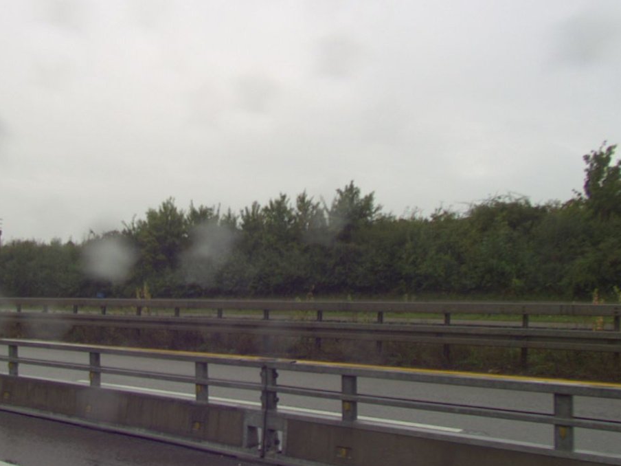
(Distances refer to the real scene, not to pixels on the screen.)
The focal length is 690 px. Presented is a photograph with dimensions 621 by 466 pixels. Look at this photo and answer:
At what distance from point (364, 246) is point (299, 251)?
5114mm

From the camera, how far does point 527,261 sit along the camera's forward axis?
121ft

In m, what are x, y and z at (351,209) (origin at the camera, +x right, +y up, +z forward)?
(2.36, 1.40, 43.68)

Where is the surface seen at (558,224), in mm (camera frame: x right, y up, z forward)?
(11925, 328, 36941)

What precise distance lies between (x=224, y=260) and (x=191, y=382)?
36.5 m

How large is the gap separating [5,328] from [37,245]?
171 ft

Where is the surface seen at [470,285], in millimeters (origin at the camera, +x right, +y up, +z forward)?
(8164, -2735, 38119)

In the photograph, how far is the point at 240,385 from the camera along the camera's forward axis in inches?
387

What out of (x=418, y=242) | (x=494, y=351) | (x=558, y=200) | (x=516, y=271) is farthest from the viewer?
(x=558, y=200)

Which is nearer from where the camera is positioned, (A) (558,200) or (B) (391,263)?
(B) (391,263)

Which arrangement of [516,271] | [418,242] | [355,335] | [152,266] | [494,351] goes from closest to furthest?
[494,351] → [355,335] → [516,271] → [418,242] → [152,266]

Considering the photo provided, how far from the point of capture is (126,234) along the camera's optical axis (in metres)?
54.5

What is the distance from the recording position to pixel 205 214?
49.7 m

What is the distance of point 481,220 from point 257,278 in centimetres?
1372

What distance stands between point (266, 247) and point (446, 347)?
1331 inches

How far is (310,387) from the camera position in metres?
9.70

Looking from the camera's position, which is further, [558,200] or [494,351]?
[558,200]

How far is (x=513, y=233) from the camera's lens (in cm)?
3957

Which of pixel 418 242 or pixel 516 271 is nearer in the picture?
pixel 516 271

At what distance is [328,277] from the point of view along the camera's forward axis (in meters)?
42.3

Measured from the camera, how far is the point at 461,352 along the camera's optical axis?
42.7ft

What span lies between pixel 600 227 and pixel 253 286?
19427 mm

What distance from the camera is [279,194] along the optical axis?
156 ft
